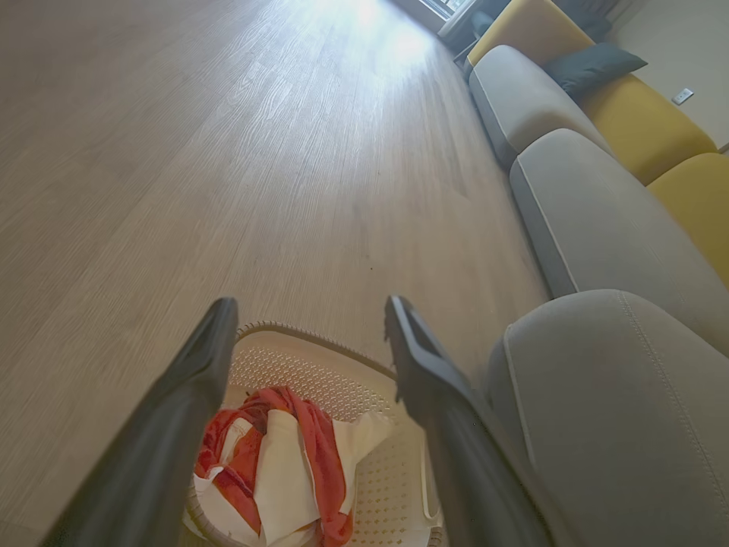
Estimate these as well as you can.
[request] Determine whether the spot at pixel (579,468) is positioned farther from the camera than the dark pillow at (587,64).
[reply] No.
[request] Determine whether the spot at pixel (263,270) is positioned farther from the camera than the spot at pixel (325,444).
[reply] Yes.
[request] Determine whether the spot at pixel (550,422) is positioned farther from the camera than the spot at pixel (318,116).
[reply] No.
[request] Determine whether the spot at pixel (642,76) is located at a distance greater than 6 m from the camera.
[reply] No.
